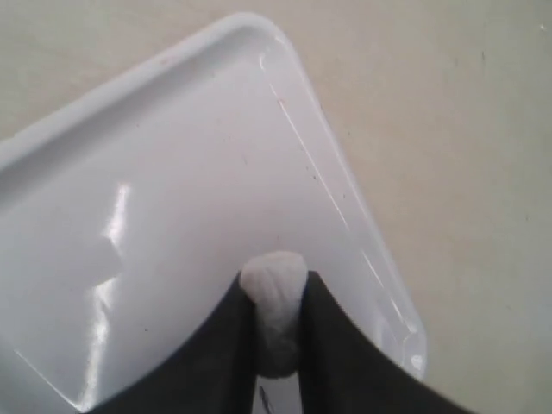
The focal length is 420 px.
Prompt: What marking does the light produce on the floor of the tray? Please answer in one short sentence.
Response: The light produces bright, whitish streaks of reflection on the left side of the tray.

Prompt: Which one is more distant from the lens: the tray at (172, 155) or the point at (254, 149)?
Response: the point at (254, 149)

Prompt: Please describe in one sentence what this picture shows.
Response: The picture shows a slightly blurred view of a white, glossy tray with a raised rim on a beige surface, with dark gripper fingers and a pale, rounded object at the bottom of the view.

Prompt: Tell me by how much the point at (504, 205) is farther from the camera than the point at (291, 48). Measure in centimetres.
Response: approx. 18.6 centimetres

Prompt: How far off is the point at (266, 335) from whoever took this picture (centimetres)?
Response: approx. 10.0 centimetres

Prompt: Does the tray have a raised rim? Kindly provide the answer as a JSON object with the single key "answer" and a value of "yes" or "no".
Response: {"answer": "yes"}

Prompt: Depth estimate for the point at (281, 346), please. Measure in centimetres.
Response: approx. 10.1 centimetres

